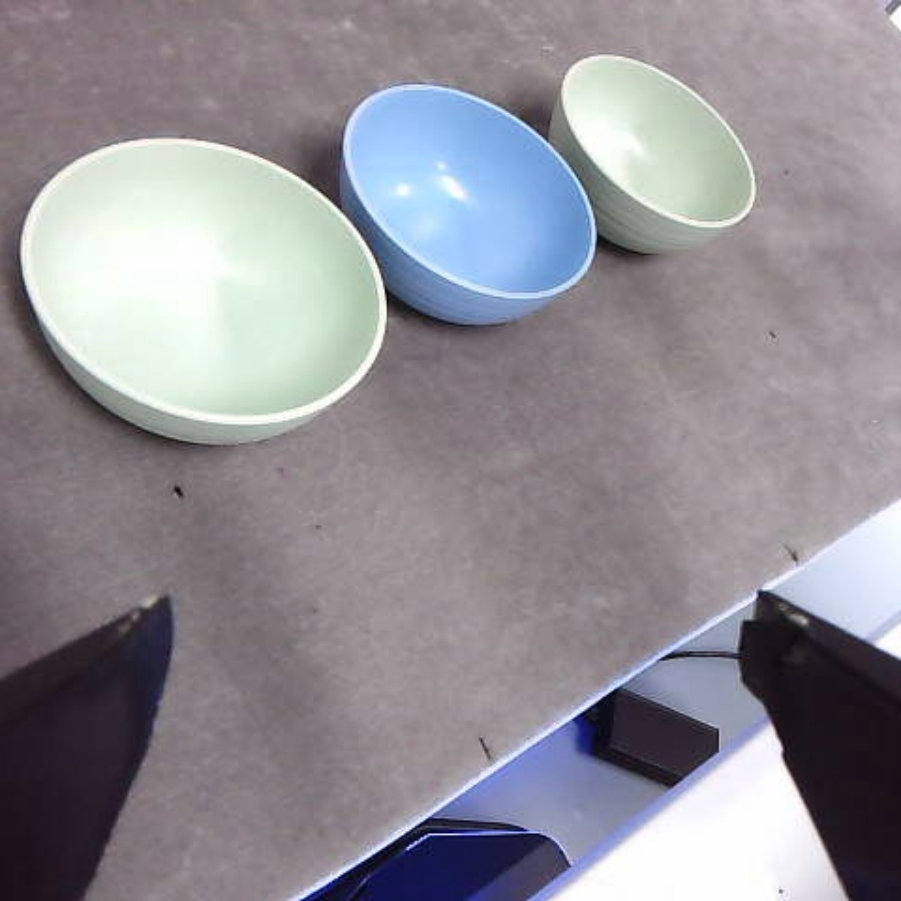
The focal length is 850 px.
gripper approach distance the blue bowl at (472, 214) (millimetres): 397
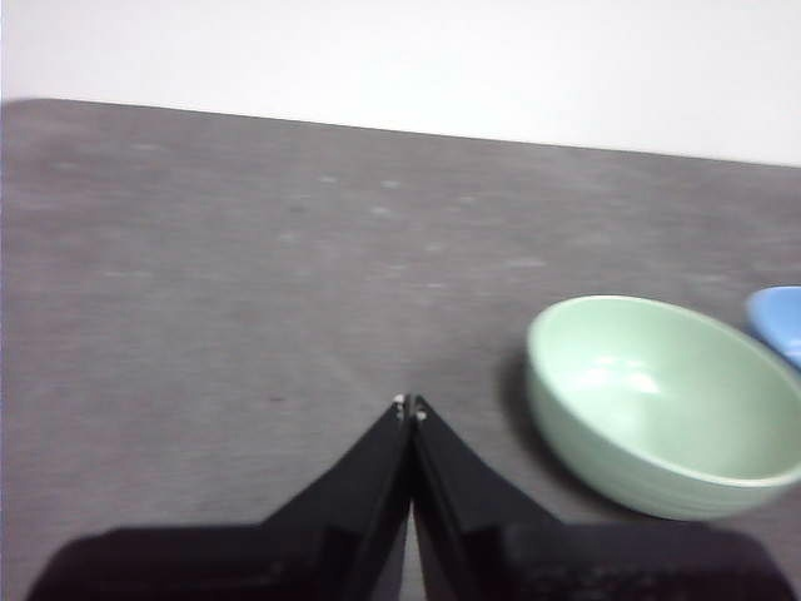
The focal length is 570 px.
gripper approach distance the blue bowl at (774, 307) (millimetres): 249
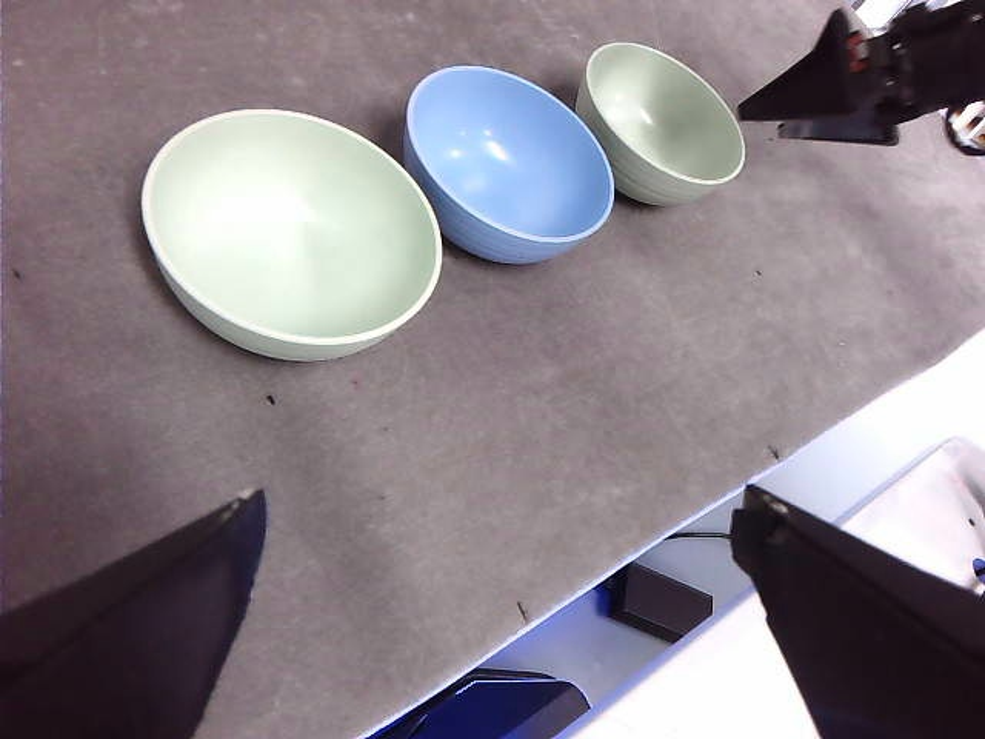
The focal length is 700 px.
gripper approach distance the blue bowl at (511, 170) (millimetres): 397
